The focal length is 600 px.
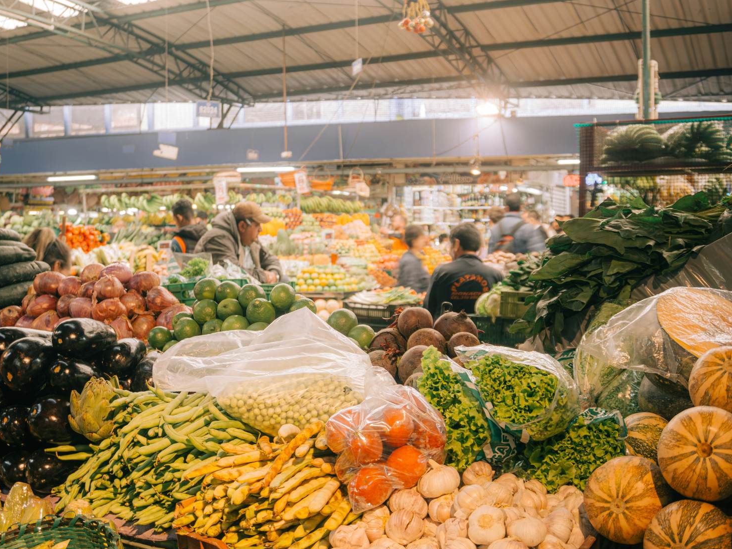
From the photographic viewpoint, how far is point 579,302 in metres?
3.03

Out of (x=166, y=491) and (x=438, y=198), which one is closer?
(x=166, y=491)

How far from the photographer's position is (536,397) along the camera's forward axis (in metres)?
1.92

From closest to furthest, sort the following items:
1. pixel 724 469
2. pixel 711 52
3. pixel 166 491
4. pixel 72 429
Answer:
pixel 724 469
pixel 166 491
pixel 72 429
pixel 711 52

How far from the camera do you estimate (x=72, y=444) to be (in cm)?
288

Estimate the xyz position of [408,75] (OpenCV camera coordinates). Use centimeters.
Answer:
(101, -472, 1439)

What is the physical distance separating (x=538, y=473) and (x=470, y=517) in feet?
1.11

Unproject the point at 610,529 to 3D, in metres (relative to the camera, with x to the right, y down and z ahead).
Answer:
(0.66, 0.69, 1.62)

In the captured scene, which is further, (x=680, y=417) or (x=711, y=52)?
(x=711, y=52)

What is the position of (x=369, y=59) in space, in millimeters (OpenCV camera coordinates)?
(78, -4816, 13564)

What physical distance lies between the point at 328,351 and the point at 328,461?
63cm

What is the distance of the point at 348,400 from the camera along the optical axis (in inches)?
91.9

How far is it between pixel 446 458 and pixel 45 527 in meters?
1.54

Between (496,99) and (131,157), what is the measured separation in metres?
9.55

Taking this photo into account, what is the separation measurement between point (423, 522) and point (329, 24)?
1179 cm

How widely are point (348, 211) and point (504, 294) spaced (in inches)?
393

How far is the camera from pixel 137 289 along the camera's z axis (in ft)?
13.6

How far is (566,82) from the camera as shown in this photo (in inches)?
538

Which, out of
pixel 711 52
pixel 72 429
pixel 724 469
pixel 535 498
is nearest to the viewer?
pixel 724 469

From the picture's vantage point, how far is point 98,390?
8.95 ft

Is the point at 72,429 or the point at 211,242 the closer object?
the point at 72,429

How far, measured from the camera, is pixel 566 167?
1287 centimetres

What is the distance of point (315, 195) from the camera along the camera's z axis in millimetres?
14257
